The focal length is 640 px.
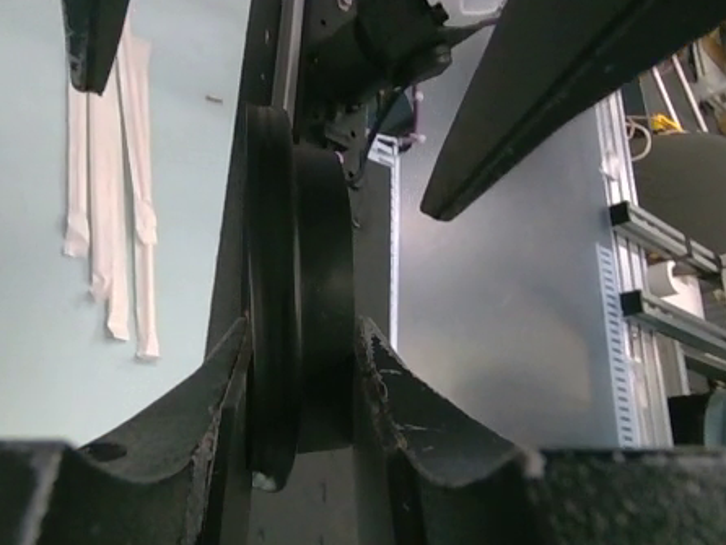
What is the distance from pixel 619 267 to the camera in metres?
0.820

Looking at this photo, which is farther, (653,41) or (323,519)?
(323,519)

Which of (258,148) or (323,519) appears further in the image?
(323,519)

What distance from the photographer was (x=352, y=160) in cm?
53.9

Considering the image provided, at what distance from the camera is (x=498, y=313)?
63.4 centimetres

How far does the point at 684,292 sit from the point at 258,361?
89.1 centimetres

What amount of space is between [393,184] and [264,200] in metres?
0.464

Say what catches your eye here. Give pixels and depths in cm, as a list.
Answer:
- round black lid [298, 293]: 11.6 cm

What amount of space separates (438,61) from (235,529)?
0.420 meters

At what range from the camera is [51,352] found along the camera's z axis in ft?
1.142

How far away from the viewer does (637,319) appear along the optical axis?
2.619 feet

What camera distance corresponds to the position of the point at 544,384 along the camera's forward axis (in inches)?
25.78

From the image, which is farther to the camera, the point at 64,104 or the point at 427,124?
the point at 427,124

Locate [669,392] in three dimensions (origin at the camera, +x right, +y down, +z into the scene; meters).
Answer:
(0.398, 0.156, 0.862)

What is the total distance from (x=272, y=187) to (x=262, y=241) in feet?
0.038

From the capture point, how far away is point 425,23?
0.439 metres

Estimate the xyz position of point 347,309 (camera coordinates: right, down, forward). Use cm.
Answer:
(-0.3, 0.7, 12.2)

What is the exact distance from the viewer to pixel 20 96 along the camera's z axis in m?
0.372
